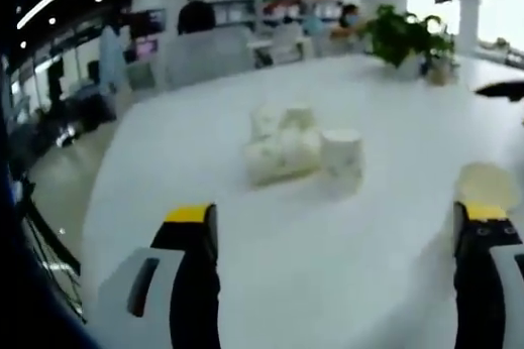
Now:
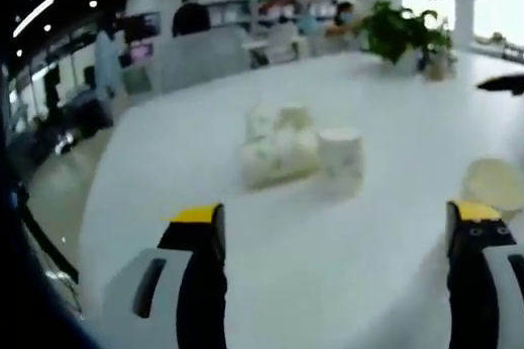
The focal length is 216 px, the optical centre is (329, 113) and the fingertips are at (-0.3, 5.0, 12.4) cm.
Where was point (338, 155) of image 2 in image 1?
[340, 155]
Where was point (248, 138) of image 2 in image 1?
[253, 137]
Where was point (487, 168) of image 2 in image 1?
[480, 173]
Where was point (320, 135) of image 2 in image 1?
[323, 136]
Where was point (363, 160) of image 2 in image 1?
[363, 162]
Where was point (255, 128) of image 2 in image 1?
[260, 127]
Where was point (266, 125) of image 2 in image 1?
[270, 125]
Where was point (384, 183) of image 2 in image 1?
[383, 183]
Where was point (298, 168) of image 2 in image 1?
[301, 167]
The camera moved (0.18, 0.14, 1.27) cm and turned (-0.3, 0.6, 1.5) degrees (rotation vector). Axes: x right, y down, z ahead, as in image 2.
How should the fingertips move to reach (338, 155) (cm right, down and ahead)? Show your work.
Same point in image 1: (340, 155)
Lens distortion: small
With the camera's turn undone = (340, 155) rotated by (0.3, -0.6, -1.5) degrees = (339, 154)
Disparity in x = 339 - 338 = 1 px, too small to triangulate
Estimated depth ~ 24.0 cm
Right of the camera = (x - centre x) * depth / focal length = (338 - 329) * 24.0 / 216 = 1.0 cm
Down from the camera = (y - centre y) * depth / focal length = (155 - 113) * 24.0 / 216 = 4.7 cm
Offset = (right, down, depth) - fingertips = (1.0, 4.7, 24.0) - (-0.3, 5.0, 12.4) = (1.3, -0.3, 11.6) cm
Is that point where the fingertips would close? no
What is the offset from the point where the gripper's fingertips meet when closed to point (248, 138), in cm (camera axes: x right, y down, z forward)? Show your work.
Same point in image 1: (253, 137)
Lens distortion: small
With the camera's turn undone = (253, 137) rotated by (0.3, -0.6, -1.5) degrees = (251, 138)
Disparity in x = 251 - 248 = 3 px, too small to triangulate
Estimated depth ~ 32.5 cm
Right of the camera ~ -12.8 cm
Down from the camera ~ 4.0 cm
Offset = (right, down, depth) - fingertips = (-12.8, 4.0, 32.5) - (-0.3, 5.0, 12.4) = (-12.5, -1.0, 20.1) cm
Is that point where the fingertips would close? no
